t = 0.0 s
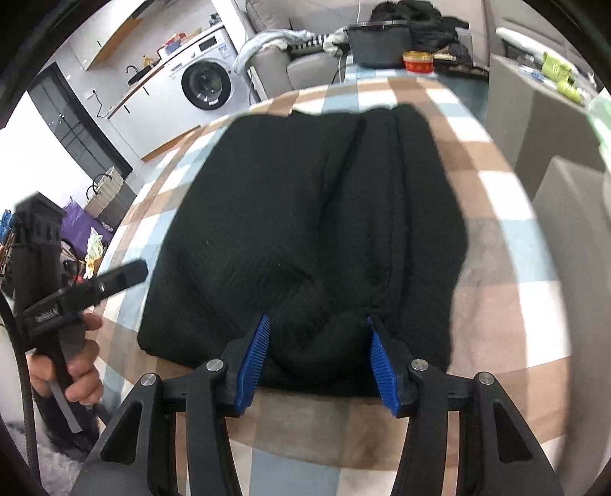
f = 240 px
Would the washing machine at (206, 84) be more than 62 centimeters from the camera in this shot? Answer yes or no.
Yes

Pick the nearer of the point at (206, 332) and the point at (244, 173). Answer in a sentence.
In this photo, of the point at (206, 332) and the point at (244, 173), the one closer to the camera is the point at (206, 332).

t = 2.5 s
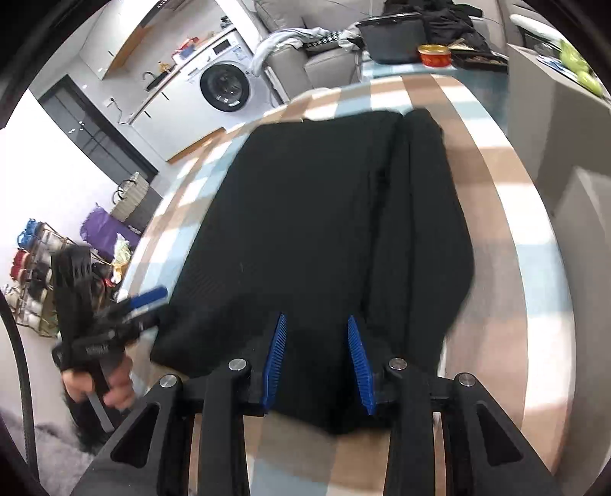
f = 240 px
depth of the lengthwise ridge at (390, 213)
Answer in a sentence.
From the lens, the lengthwise ridge at (390, 213) is about 17.8 centimeters away.

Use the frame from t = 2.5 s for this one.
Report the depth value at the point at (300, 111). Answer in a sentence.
Seen from the camera, the point at (300, 111) lies at a depth of 41.7 centimeters.

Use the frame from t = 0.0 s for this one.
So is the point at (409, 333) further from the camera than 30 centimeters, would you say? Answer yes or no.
No

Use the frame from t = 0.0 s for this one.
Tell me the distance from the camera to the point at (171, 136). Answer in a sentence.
The z-distance from the camera to the point at (171, 136) is 212.0 centimeters.

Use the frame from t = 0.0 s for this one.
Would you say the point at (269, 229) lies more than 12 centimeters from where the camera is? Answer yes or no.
Yes

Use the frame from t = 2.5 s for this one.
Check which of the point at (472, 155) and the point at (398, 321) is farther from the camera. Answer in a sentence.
From the camera's viewpoint, the farther of the point at (472, 155) and the point at (398, 321) is the point at (472, 155).

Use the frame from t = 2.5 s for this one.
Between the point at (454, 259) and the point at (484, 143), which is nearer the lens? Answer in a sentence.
The nearer to the camera, of the point at (484, 143) and the point at (454, 259), is the point at (454, 259).

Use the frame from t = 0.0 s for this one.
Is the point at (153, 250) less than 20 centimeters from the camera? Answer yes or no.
No

